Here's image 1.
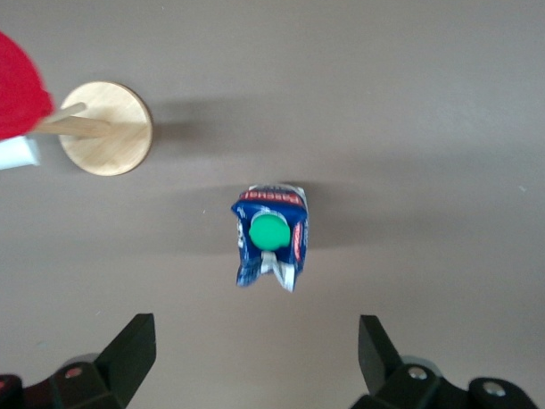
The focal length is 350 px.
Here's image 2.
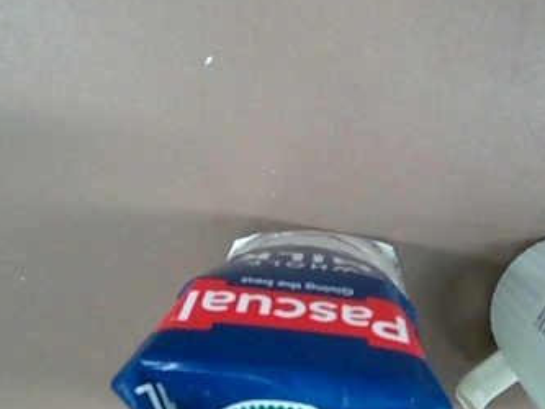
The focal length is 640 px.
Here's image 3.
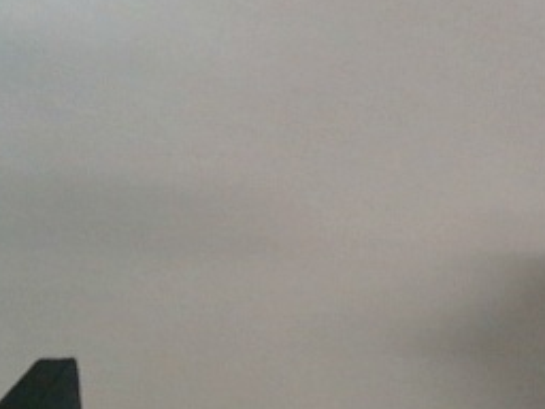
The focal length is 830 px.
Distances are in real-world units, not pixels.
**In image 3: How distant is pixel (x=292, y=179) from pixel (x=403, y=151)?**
5.9 centimeters

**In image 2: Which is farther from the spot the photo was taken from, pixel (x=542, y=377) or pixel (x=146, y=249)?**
pixel (x=146, y=249)

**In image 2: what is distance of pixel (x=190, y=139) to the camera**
29.2 centimeters

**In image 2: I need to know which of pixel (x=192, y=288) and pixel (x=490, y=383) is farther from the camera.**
pixel (x=490, y=383)

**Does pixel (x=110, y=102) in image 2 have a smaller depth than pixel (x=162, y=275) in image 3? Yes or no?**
yes

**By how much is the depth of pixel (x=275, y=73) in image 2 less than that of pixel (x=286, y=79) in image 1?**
16.8 centimeters

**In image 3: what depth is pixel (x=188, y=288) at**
45.4 centimeters

